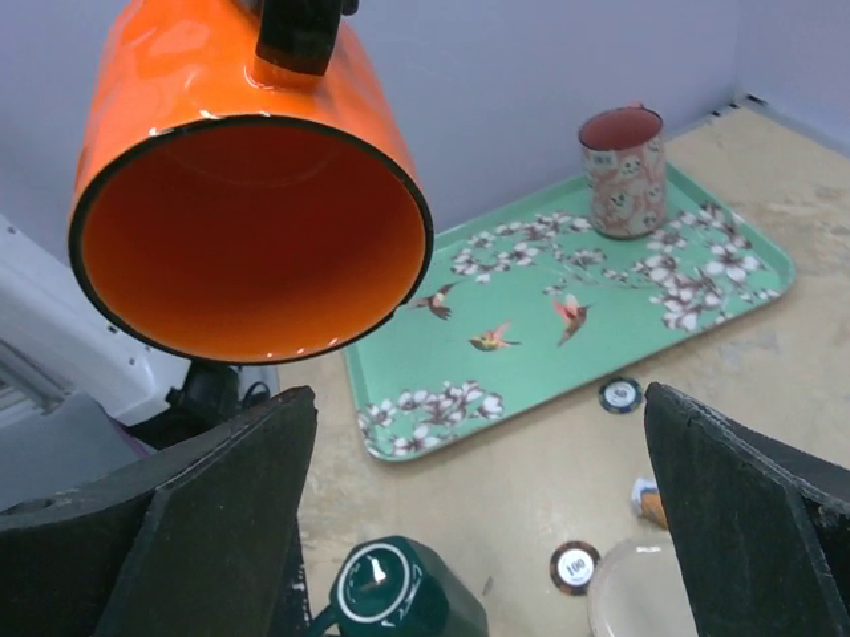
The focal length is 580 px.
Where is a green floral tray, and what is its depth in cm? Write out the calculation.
Pixel: (551, 301)
Edge pixels: (351, 381), (731, 212)
Apparent size = sqrt((731 - 351)^2 + (381 - 212)^2) = 416 px
Real size ≈ 45.4 cm
Depth = focal length * real size / apparent size = 580 * 45.4 / 416 = 63.3 cm
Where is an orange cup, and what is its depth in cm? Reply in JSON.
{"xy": [250, 226], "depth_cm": 19.6}
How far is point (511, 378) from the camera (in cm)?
56.4
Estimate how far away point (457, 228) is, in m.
0.742
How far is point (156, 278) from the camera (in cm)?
16.4
